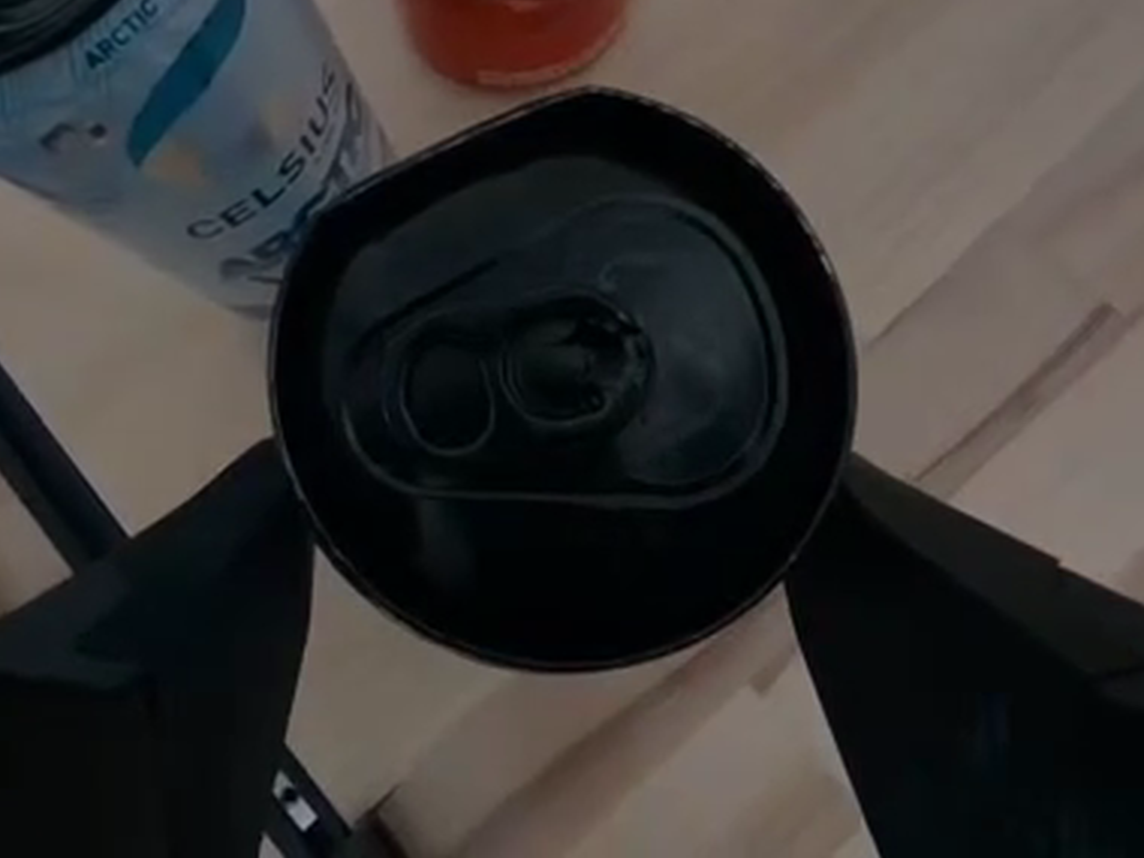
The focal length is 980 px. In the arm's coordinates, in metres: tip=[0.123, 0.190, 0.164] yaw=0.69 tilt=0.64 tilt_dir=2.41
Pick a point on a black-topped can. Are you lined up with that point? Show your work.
Black-topped can: pixel (561, 407)
Where the gripper would land if lowered straight down: (572, 498)
Offset right in the image ~ 0.000 m
Offset up in the image ~ 0.006 m
Image right, in the arm's axes = (cos(yaw), sin(yaw)) = (cos(0.69), sin(0.69)) = (0.771, 0.637)
Image up, in the arm's axes = (-sin(yaw), cos(yaw)) = (-0.637, 0.771)
Move = offset right * image right + offset up * image up = 0.000 * (0.771, 0.637) + 0.006 * (-0.637, 0.771) = (-0.004, 0.005) m
Target = tip + move = (0.123, 0.190) + (-0.004, 0.005) = (0.119, 0.195) m
Distance to move = sqrt((-0.004)**2 + 0.005**2) = 0.006 m
Lined up (within 0.02 m)? 0.006 < 0.02, so yes
